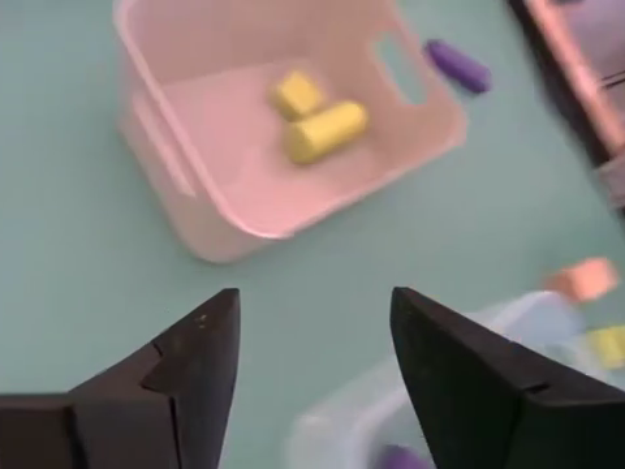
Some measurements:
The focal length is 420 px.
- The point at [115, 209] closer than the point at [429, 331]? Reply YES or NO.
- NO.
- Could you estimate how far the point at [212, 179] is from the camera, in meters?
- 0.267 metres.
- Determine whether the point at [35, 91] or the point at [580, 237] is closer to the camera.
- The point at [35, 91].
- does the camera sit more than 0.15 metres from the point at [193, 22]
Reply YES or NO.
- YES.
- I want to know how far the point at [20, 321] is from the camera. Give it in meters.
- 0.192 metres.
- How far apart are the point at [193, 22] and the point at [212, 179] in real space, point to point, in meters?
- 0.090 metres.
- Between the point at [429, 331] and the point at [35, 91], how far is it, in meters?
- 0.254 metres.
